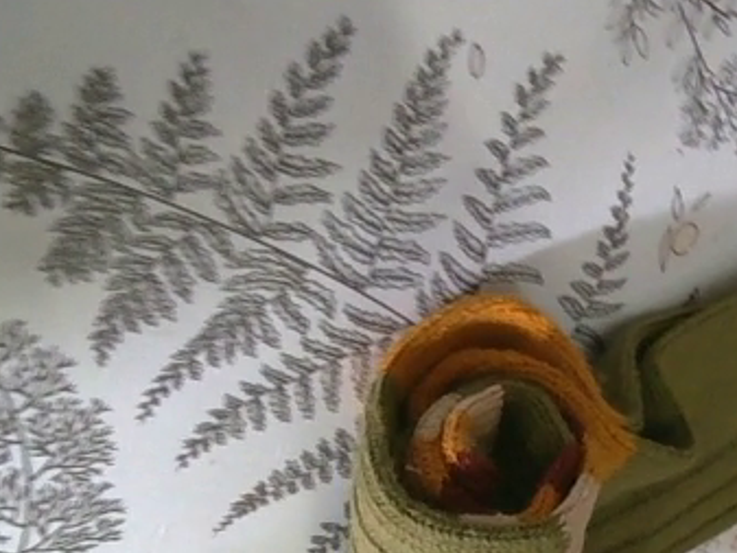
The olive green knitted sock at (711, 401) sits 19cm from the camera.
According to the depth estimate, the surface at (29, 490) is 14cm from the camera.
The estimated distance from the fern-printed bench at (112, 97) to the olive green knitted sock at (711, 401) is 14cm.
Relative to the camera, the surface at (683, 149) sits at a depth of 16cm.
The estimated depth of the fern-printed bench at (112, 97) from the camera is 12cm.
